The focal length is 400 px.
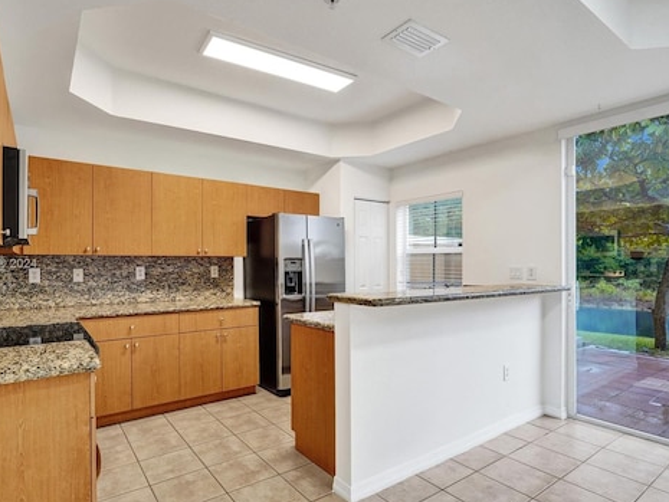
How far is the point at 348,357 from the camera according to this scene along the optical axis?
7.10 ft

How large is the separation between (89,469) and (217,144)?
9.95 feet

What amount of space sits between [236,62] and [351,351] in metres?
2.18

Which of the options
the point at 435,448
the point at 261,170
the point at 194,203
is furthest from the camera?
the point at 261,170

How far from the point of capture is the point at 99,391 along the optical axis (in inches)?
119

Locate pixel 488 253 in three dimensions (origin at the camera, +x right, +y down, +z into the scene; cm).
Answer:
(146, 4, 392)

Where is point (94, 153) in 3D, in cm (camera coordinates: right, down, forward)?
(-223, -90, 360)

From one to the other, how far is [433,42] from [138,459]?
123 inches

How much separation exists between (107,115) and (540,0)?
296 centimetres

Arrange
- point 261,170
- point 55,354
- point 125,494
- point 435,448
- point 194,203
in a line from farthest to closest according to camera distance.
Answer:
point 261,170 → point 194,203 → point 435,448 → point 125,494 → point 55,354

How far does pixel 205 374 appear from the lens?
11.6 feet

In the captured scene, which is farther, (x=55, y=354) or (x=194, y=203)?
(x=194, y=203)

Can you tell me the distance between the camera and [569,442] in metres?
2.93

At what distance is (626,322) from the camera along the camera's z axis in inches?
128

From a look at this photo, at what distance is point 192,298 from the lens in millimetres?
4041

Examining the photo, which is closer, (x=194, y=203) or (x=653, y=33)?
(x=653, y=33)

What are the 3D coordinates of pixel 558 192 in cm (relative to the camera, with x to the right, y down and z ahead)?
(185, -48, 345)

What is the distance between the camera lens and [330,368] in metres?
2.35

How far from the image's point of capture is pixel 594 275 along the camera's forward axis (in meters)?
3.39

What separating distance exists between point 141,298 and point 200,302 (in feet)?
1.90

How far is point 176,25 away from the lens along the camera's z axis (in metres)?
2.48

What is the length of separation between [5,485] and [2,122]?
143cm

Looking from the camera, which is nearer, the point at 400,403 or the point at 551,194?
the point at 400,403
